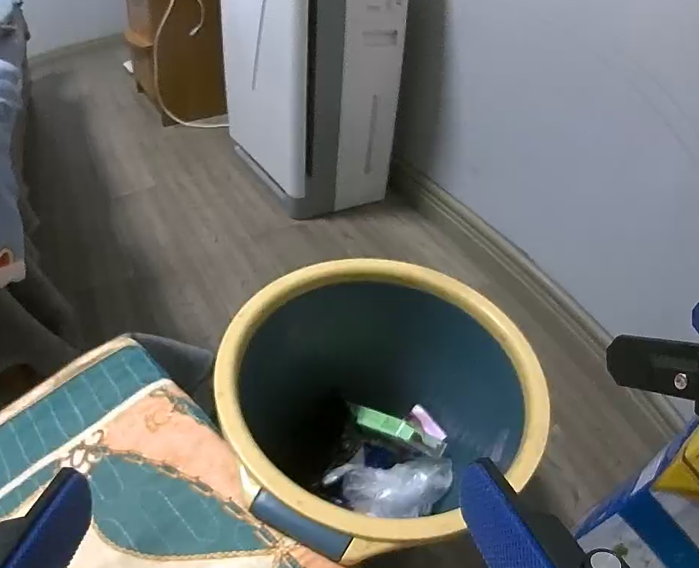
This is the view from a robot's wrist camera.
Prompt: what depth is the bin @ (x=533, y=386) at
Roughly is fine.
Response: ~0.35 metres

Prompt: How far away does the cushion @ (x=158, y=566) sit from the point where this was shot? Roughly is fine.
Response: ~0.24 metres

Prompt: Let me check the distance from the cushion @ (x=158, y=566) to the bin @ (x=533, y=386). Roughly is fine.
Response: ~0.31 metres

Prompt: How far into the scene is point (x=79, y=557), counting from the camera? Roughly is fine.
Response: ~0.23 metres

Prompt: closest to cam between point (x=353, y=217) and point (x=658, y=438)?
Response: point (x=658, y=438)

Prompt: Camera-to-point (x=392, y=151) range? Roughly is fine.
Response: ~1.05 metres

